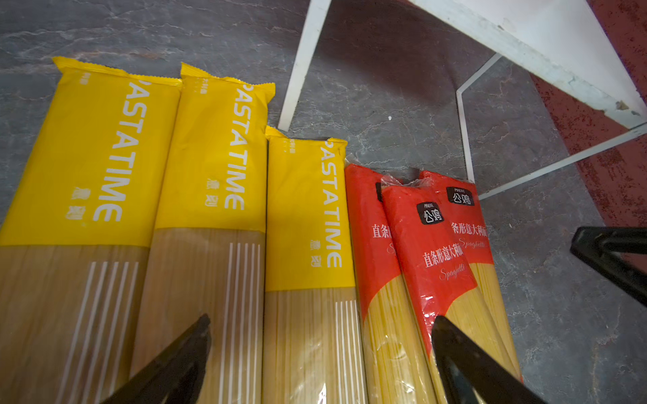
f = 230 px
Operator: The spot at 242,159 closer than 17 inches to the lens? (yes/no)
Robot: Yes.
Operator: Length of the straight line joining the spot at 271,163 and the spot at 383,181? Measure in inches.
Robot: ~4.5 inches.
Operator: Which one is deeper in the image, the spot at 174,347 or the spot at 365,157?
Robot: The spot at 365,157.
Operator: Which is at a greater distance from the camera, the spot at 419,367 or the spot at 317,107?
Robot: The spot at 317,107.
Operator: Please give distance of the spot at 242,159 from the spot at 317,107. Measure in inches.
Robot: ~5.2 inches.
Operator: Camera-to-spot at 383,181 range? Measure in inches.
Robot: ~9.1 inches.
